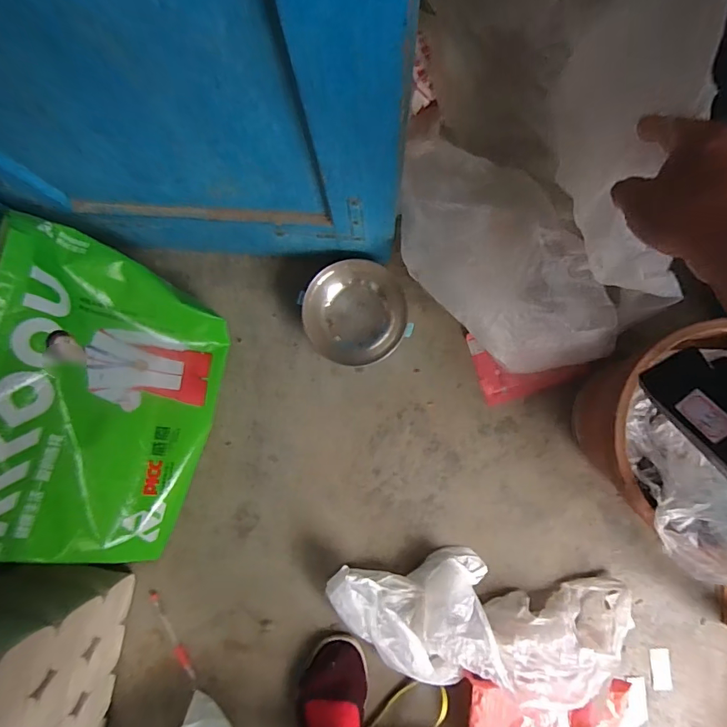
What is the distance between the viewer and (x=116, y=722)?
0.642 meters

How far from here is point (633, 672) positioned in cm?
63.7

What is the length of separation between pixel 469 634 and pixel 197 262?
2.144 feet

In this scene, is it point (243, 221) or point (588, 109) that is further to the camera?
point (243, 221)

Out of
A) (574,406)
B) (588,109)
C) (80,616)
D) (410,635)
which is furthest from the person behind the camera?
(574,406)

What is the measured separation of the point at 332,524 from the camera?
0.650m

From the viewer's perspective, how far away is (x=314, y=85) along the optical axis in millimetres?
299

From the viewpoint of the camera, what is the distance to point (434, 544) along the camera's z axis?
26.00 inches

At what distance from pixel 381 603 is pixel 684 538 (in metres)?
0.372

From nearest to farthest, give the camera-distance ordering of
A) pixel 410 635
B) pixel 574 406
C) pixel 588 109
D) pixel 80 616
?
pixel 588 109, pixel 80 616, pixel 410 635, pixel 574 406

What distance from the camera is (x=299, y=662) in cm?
64.0

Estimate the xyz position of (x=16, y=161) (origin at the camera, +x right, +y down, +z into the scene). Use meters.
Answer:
(-0.354, -0.206, 0.452)

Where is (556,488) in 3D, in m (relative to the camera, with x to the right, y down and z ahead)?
(0.286, 0.185, 0.657)

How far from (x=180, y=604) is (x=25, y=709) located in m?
0.214

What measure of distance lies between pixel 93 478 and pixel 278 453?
0.789 ft

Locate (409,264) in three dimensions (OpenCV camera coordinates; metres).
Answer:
(0.057, -0.121, 0.544)

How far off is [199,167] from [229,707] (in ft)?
2.326

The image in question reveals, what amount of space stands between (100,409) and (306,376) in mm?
272

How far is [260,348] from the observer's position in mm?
670

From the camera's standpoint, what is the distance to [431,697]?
65.2cm

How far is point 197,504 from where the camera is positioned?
2.190 ft

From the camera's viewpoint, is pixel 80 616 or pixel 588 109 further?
pixel 80 616

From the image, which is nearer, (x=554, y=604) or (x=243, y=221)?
(x=243, y=221)
